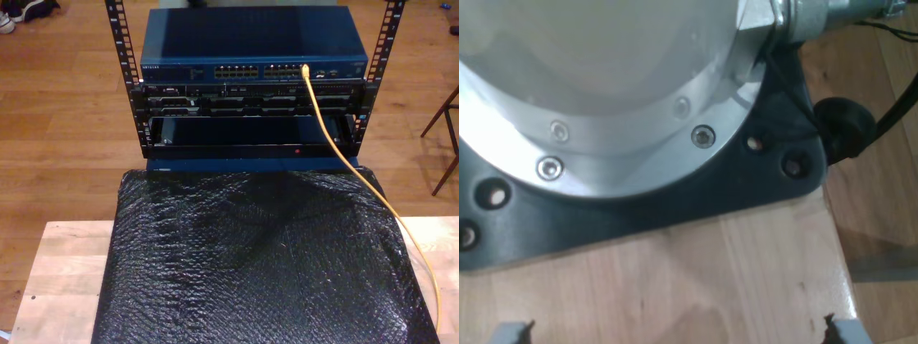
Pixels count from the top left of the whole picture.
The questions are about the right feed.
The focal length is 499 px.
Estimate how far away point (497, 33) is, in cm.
7.6
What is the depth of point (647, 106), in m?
0.106
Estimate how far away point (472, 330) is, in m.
0.176
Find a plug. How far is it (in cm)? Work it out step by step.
Location: (847, 123)
Opposite edges: (838, 97), (855, 156)
Apparent size = √((855 − 838)² + (156 − 97)²) = 61 px
Actual size ≈ 2.4 cm
Depth = focal length × actual size / apparent size = 499 × 2.4 / 61 = 19.6 cm
